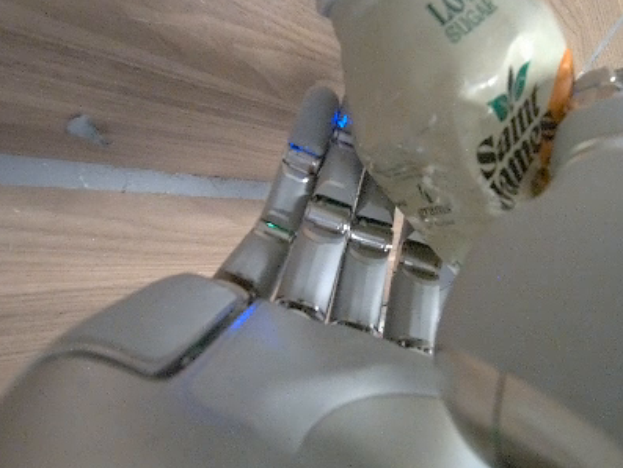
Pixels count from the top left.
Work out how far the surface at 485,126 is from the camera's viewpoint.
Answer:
0.081 m
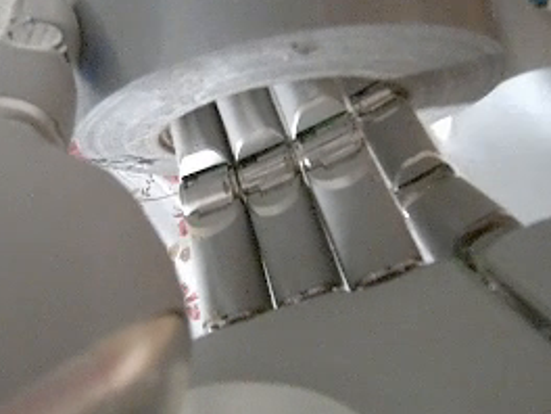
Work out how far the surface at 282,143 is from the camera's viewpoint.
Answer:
0.111 m
